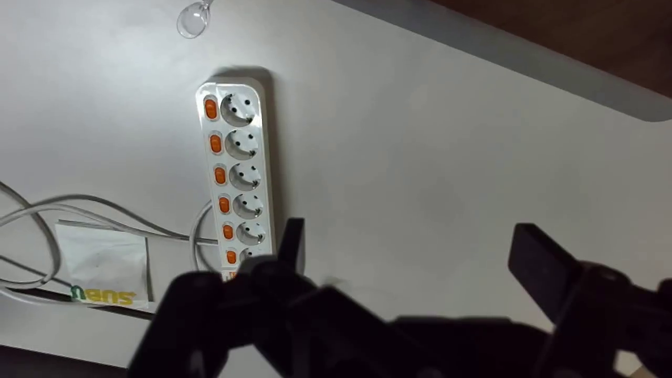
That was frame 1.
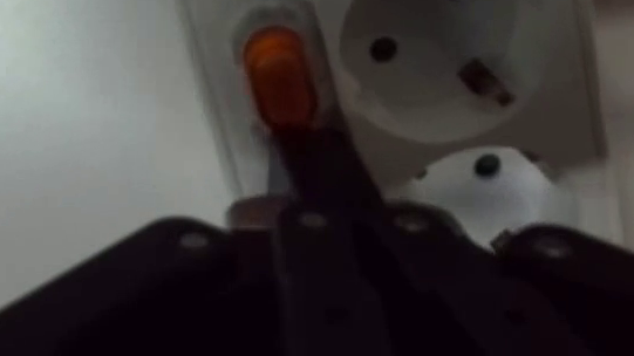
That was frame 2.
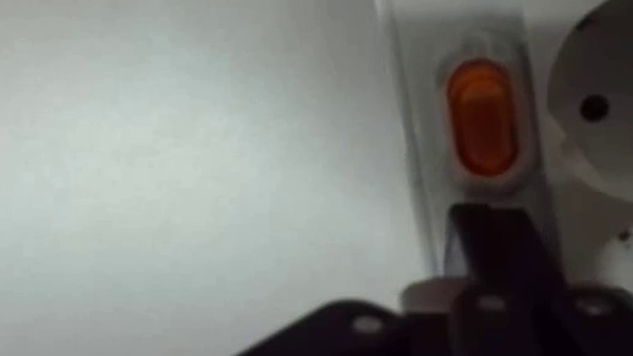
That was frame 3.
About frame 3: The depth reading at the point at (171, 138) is 9 inches.
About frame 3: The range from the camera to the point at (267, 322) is 9 inches.
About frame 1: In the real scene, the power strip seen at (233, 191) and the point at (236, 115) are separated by 4 inches, point to point.
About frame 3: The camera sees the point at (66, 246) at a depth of 9 inches.
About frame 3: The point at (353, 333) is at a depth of 5 inches.
